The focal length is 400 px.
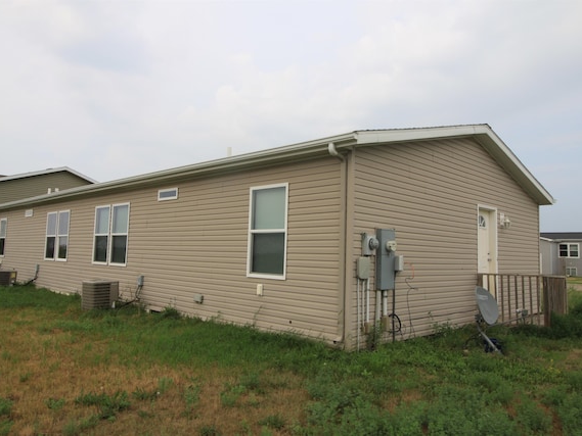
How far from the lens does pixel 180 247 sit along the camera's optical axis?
7983mm

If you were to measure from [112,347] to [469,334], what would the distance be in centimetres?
543

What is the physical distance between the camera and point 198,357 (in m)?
4.94

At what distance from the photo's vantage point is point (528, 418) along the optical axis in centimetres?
317

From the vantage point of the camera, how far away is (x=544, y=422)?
3136 millimetres

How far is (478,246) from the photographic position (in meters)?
7.84

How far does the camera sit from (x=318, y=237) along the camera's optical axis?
565 cm

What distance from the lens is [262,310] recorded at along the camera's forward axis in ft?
20.5

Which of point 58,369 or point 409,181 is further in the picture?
point 409,181

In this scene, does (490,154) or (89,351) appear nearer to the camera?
(89,351)

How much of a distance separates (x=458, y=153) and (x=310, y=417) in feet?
19.5

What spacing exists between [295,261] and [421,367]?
7.21 feet

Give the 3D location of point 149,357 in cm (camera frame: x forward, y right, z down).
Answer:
(496, -175, 174)

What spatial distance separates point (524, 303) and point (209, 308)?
6.34 metres

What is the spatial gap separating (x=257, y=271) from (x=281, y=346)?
1.50m

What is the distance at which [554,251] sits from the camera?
34409mm

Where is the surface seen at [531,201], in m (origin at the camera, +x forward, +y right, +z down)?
(9.72, 5.86, -0.40)

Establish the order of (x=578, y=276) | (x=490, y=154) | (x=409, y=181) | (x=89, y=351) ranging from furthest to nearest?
(x=578, y=276) → (x=490, y=154) → (x=409, y=181) → (x=89, y=351)

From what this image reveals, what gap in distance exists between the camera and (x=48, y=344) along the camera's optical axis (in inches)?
221

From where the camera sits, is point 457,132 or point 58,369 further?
point 457,132

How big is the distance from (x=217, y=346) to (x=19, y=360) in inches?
92.7

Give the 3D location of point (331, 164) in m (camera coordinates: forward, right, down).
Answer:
(5.60, 0.57, -0.75)

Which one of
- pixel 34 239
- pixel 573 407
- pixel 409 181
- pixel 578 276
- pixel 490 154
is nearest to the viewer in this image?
pixel 573 407
